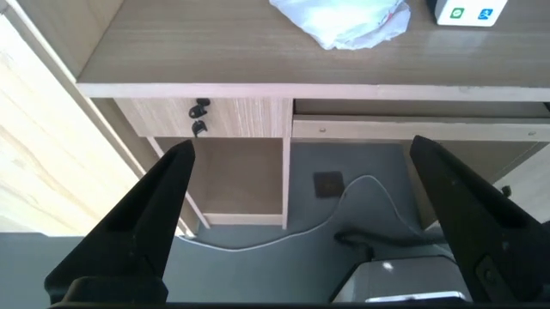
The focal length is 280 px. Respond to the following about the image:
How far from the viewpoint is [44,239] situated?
95.4cm

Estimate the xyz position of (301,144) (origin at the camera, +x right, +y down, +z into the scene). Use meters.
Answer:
(0.107, -0.054, 1.109)

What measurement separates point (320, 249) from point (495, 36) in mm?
695

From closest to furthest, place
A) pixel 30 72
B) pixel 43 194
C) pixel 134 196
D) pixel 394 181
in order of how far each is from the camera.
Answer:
pixel 134 196
pixel 30 72
pixel 43 194
pixel 394 181

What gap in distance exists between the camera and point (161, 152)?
571mm

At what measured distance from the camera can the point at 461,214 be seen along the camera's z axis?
0.093 meters

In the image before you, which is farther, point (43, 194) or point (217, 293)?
point (217, 293)

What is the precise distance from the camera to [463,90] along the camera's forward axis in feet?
1.273

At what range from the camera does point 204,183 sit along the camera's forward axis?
880 mm

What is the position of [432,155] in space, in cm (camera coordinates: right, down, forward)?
(6.2, -0.1, 11.0)

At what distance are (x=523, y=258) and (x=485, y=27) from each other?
1.800 ft

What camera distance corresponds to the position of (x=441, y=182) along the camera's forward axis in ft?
0.342

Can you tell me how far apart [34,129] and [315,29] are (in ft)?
1.554

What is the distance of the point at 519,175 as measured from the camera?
2.021ft

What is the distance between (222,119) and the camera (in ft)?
1.534

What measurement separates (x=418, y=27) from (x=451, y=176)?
1.515ft

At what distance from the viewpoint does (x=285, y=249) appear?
35.57 inches

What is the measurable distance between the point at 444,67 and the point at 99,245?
46.9 cm

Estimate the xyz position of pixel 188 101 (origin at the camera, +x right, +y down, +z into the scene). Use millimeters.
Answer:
(-131, -87, 431)

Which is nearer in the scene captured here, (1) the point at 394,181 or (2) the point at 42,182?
(2) the point at 42,182

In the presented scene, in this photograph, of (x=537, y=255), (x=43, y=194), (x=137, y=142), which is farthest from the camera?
(x=43, y=194)

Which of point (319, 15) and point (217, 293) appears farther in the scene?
point (217, 293)

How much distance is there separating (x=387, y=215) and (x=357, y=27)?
2.363ft
